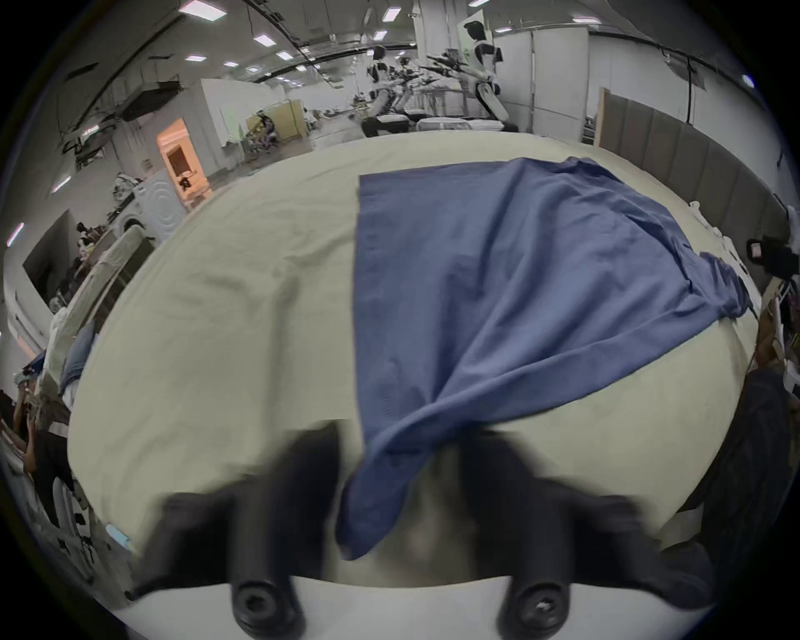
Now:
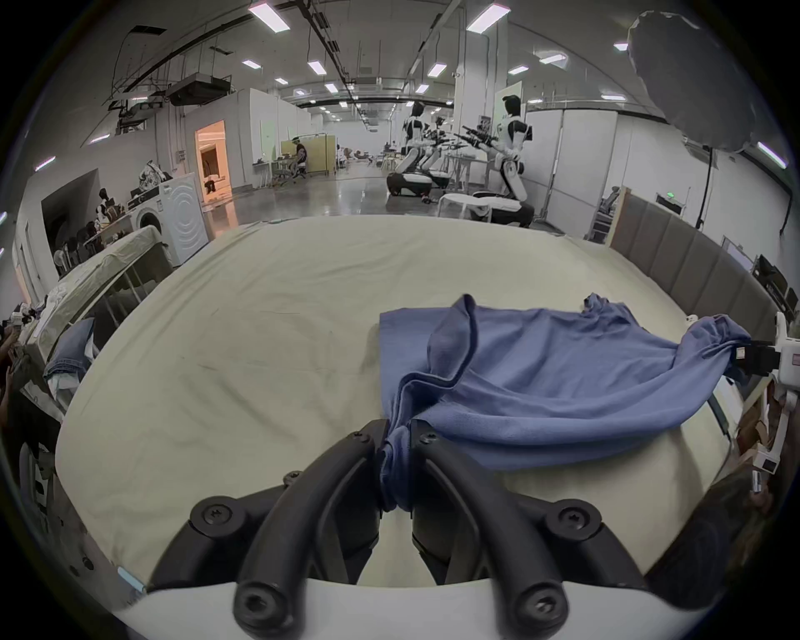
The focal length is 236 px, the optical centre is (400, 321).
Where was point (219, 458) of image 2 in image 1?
[196, 341]
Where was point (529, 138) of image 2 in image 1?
[499, 59]
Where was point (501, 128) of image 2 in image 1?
[468, 53]
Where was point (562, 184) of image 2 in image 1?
[544, 102]
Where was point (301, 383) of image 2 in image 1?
[281, 248]
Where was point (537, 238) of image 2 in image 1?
[520, 136]
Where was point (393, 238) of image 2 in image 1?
[370, 148]
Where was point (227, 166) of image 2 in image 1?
[197, 158]
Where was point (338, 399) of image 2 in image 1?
[319, 247]
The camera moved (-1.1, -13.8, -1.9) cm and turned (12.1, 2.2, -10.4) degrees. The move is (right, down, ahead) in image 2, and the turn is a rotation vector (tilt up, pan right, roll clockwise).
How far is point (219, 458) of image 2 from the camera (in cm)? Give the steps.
In image 1: (196, 341)
Lens distortion: too large to triangulate
Depth ≈ 18.7 cm
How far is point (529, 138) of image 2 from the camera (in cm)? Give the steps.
In image 1: (499, 59)
Lens distortion: too large to triangulate
Depth ≈ 173.3 cm
